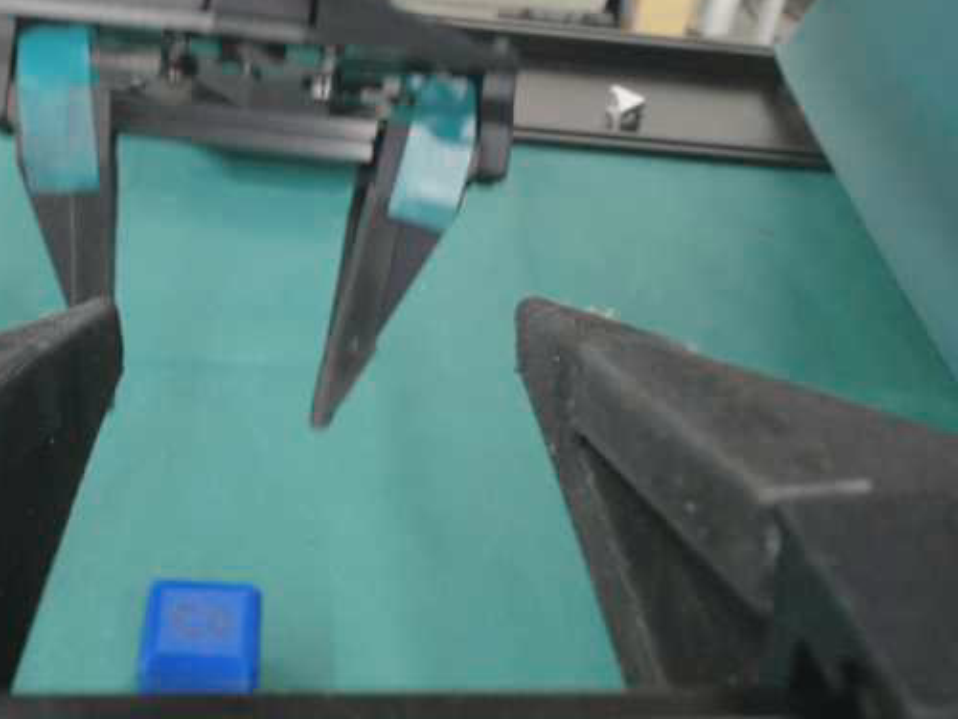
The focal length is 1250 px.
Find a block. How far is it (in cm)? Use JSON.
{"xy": [202, 635], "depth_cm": 40.3}
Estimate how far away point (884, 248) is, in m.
0.733
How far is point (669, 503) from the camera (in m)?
0.107
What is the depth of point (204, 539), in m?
0.499
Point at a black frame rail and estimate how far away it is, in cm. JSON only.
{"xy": [650, 117], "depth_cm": 83.8}
